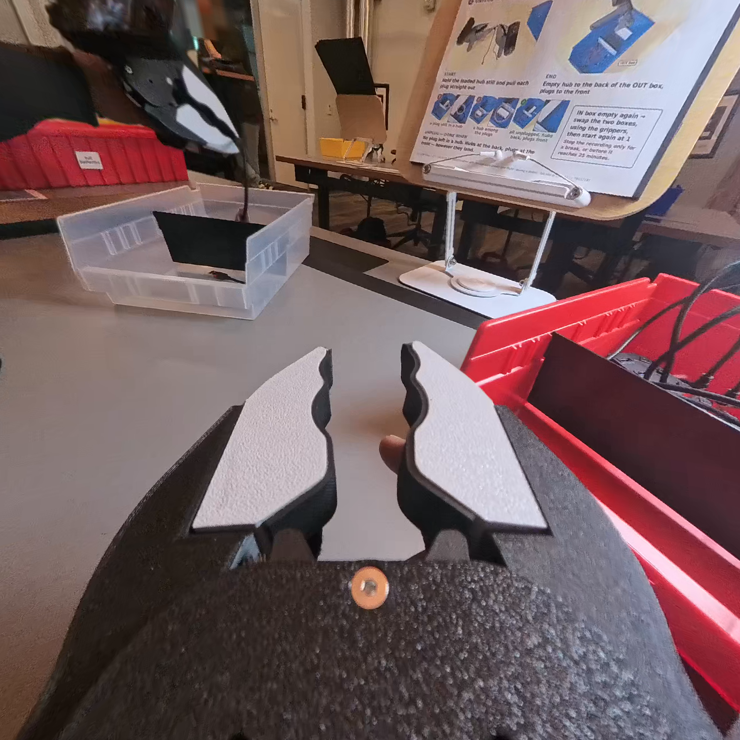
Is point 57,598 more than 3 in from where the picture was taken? yep
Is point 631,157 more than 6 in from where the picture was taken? yep
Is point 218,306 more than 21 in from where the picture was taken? nope
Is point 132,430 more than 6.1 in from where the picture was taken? yep
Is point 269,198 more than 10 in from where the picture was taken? yep
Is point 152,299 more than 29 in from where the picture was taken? nope
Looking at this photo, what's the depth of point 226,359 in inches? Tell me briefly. Close to 12.9 in.
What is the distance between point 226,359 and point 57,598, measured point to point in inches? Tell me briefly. That's roughly 8.3 in.
